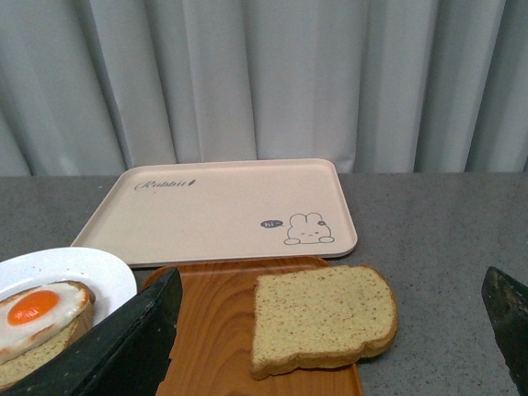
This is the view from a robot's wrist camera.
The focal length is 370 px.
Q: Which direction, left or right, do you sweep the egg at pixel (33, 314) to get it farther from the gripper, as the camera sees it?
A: left
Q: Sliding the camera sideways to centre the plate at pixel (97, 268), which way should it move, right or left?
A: left
